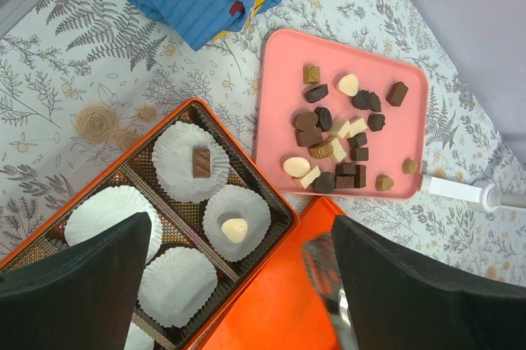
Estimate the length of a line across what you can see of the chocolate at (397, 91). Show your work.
True span ≈ 4.0 cm
Edge pixels: (391, 104), (403, 82)
Span in the image = √((403 − 391)² + (104 − 82)²) = 25 px
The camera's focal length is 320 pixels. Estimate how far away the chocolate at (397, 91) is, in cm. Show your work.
Distance = focal length × true span ÷ span in the image = 320 × 4.0 ÷ 25 = 51.2 cm
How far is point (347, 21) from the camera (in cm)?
48.2
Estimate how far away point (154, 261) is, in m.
0.371
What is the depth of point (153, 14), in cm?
35.2
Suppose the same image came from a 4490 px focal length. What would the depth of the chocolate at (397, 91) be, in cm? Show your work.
Distance = focal length × true span ÷ span in the image = 4490 × 4.0 ÷ 25 = 718.4 cm
